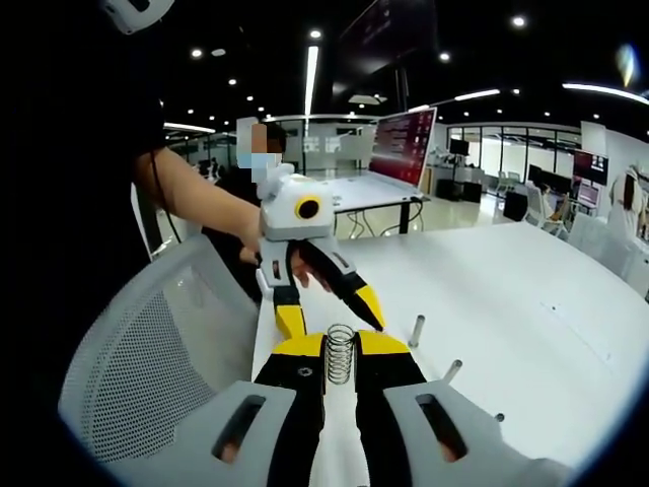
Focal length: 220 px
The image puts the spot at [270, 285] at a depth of 0.19 metres.
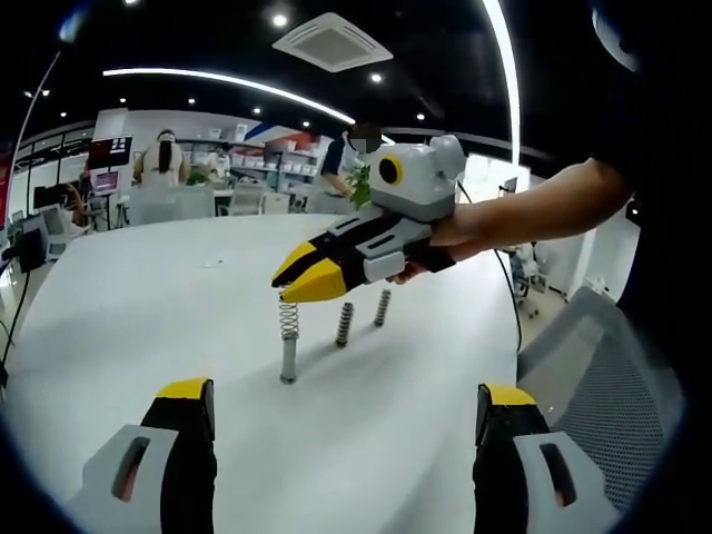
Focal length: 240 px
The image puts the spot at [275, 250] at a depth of 0.60 metres.
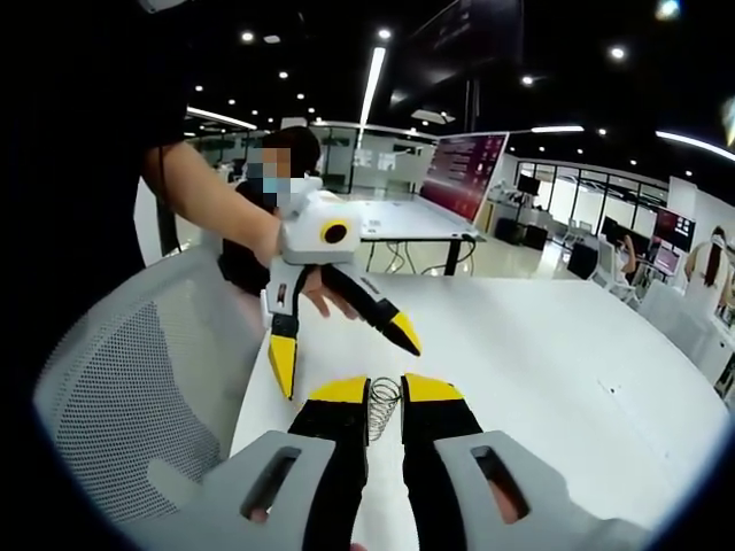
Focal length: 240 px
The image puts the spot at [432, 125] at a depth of 4.89 metres.
